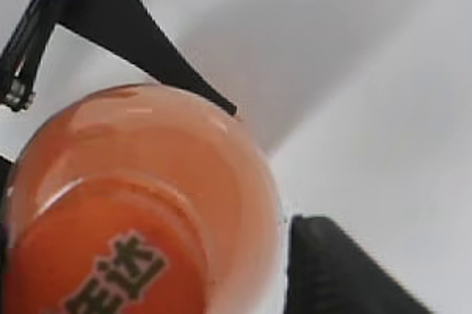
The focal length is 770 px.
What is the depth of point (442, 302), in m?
0.338
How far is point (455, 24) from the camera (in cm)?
33.2
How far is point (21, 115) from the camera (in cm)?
35.5
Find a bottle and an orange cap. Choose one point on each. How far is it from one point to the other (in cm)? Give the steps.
Bottle: pixel (143, 209), depth ≈ 11.0 cm
Orange cap: pixel (105, 297), depth ≈ 10.6 cm
Offset across the image ≈ 1.3 cm
Depth offset = 11.0 − 10.6 = 0.4 cm
Straight-line distance = √(offset across the image² + depth offset²) = √(1.3² + 0.4²) = 1.4 cm
